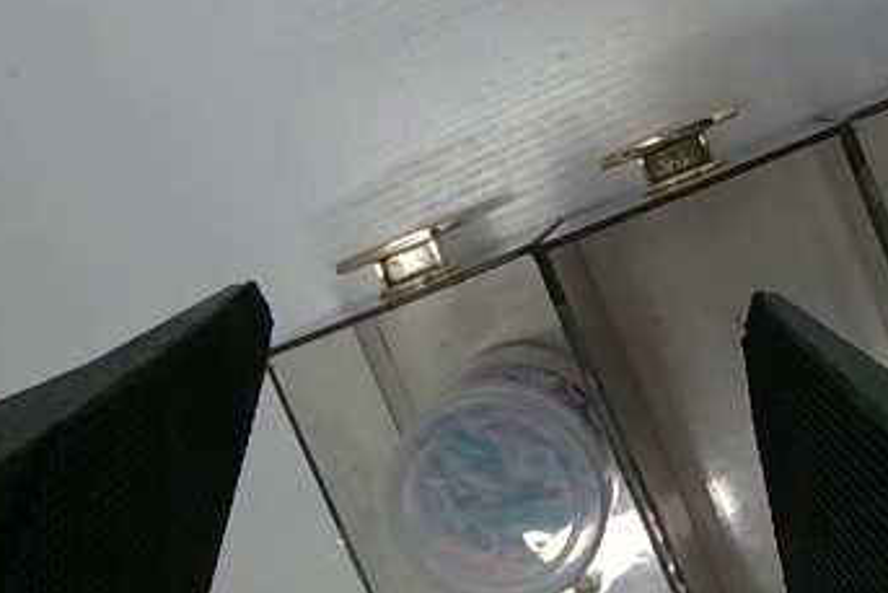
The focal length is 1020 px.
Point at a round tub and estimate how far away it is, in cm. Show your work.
Position in the image: (500, 472)
Opposite edges: (433, 413), (593, 561)
Span in pixels = √((593 − 433)² + (561 − 413)²) = 218 px
Actual span ≈ 5.7 cm
Depth = focal length × actual span ÷ span in pixels = 1020 × 5.7 ÷ 218 = 26.7 cm
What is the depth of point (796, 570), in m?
0.121
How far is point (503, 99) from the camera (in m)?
0.308
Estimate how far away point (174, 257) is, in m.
0.327
